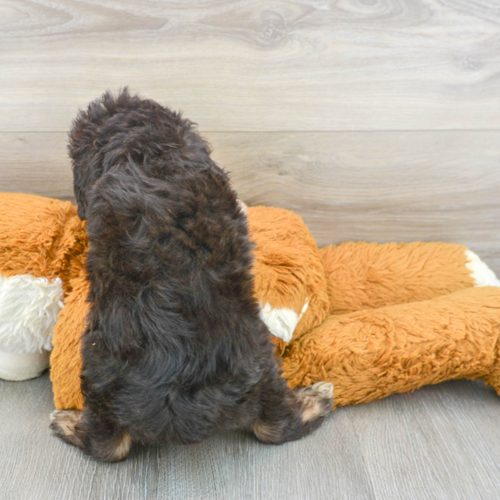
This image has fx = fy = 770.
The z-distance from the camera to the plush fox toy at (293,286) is 67.1 cm.
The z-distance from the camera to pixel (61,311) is 67.7 cm.
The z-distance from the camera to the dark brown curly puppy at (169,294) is 57.7 cm.
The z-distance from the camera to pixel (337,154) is 78.9 cm.
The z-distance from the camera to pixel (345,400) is 69.2 cm.
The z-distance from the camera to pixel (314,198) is 80.8 cm.
